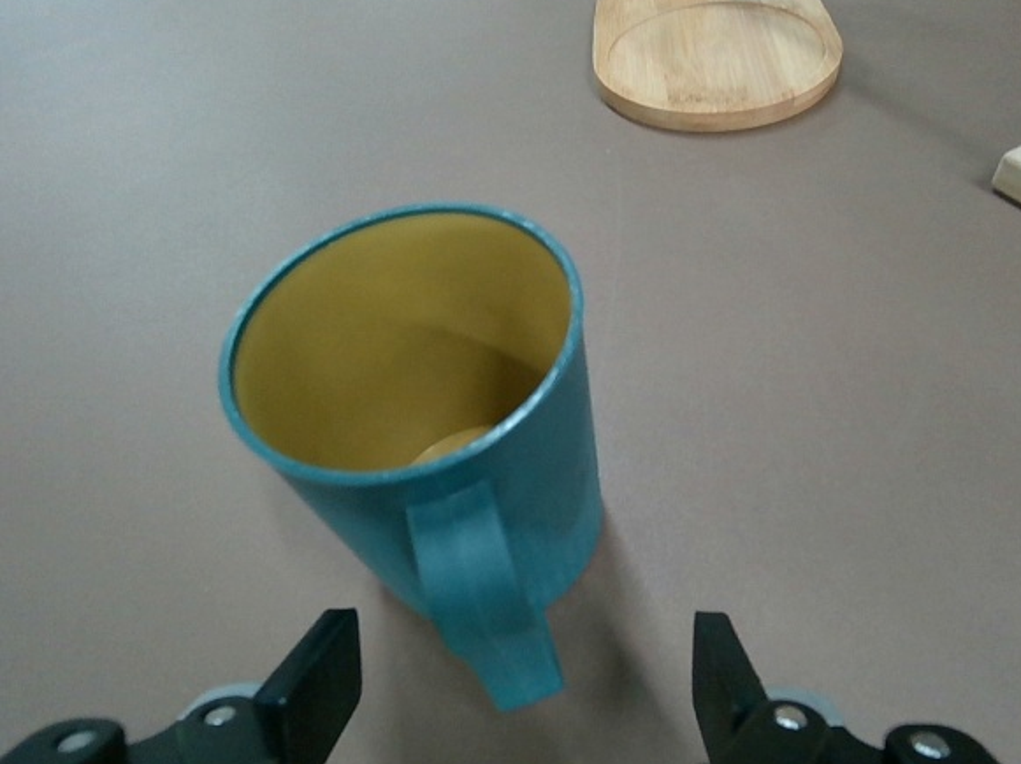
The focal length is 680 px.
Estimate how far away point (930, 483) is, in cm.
21.8
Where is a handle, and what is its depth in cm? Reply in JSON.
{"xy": [489, 624], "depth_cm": 13.0}
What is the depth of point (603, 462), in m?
0.24
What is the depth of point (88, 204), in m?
0.38
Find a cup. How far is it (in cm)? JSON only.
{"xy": [405, 367], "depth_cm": 21.3}
